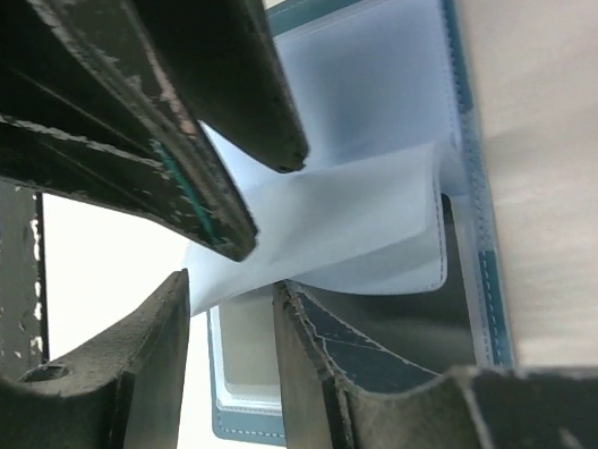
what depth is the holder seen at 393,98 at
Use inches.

roughly 6.5 inches

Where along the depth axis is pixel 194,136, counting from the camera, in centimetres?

roughly 10.2 centimetres

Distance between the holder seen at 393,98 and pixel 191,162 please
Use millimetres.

roughly 86 millimetres

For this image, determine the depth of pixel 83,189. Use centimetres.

roughly 12.3 centimetres

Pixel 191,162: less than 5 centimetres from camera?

no

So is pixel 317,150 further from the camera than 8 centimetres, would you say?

yes

